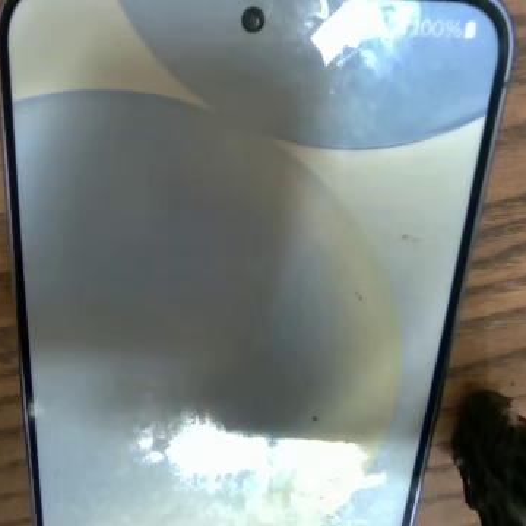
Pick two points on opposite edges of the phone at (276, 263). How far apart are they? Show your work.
Real size ≈ 7.5 cm
Endpoints: (13, 263), (466, 263)
Size in the image = 466 - 13 = 453 px
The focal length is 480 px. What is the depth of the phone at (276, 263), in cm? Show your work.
Depth = focal length × real size / size in the image = 480 × 7.5 / 453 = 7.9 cm
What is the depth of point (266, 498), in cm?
9.3
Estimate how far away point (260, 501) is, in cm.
9.3
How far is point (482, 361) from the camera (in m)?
0.093
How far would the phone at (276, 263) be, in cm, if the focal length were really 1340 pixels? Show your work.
Depth = focal length × real size / size in the image = 1340 × 7.5 / 453 = 22.2 cm
